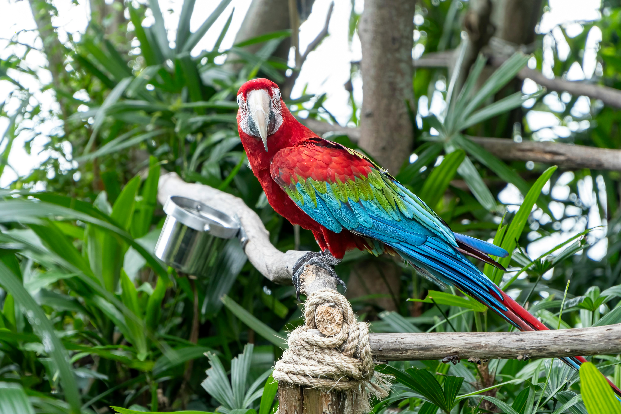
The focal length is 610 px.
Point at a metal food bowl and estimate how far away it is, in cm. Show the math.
Pixel: (194, 235)
Endpoints: (155, 250), (236, 219)
Span in the image = √((236 - 155)² + (250 - 219)²) = 87 px
True span ≈ 13.1 cm
Depth = focal length × true span / span in the image = 610 × 13.1 / 87 = 91.9 cm
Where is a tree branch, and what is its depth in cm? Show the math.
Pixel: (253, 232)
Endpoints: (166, 174), (335, 289)
Span in the image = √((335 - 166)² + (289 - 174)²) = 204 px
True span ≈ 29.7 cm
Depth = focal length × true span / span in the image = 610 × 29.7 / 204 = 88.8 cm
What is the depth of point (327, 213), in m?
0.773
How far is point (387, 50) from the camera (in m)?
1.133
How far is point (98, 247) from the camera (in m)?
0.980
